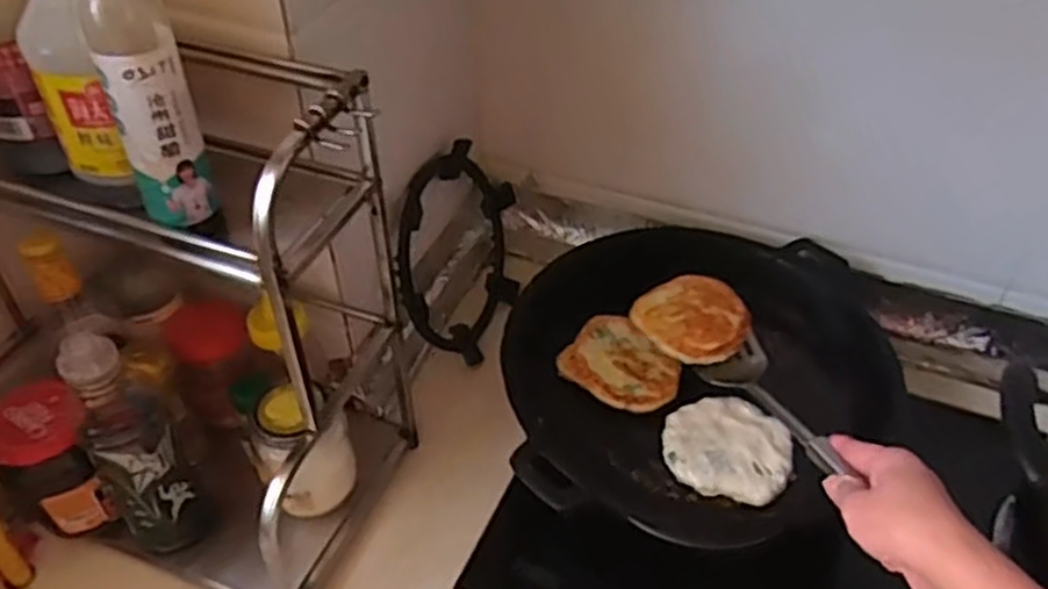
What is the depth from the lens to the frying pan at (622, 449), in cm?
80.8
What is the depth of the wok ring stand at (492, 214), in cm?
92.9
